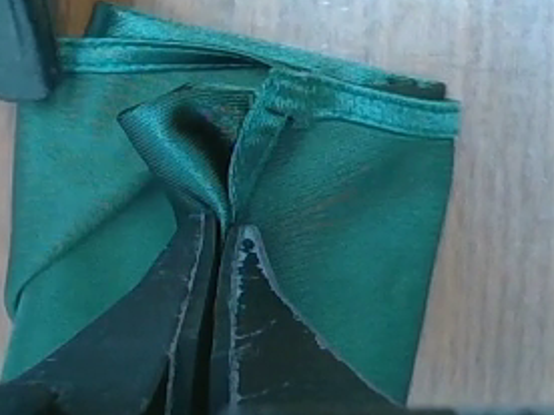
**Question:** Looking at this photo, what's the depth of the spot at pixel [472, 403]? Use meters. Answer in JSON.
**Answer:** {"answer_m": 0.192}

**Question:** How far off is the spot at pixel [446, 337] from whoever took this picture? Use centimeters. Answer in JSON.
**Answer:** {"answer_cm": 19.0}

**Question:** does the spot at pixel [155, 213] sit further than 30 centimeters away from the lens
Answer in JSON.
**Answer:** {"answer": false}

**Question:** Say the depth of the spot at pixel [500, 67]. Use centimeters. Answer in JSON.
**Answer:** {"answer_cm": 17.8}

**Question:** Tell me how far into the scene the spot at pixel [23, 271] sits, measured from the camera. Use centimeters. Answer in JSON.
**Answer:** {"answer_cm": 20.0}

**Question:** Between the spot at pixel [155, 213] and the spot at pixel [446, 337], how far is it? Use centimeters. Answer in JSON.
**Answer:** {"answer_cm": 7.5}

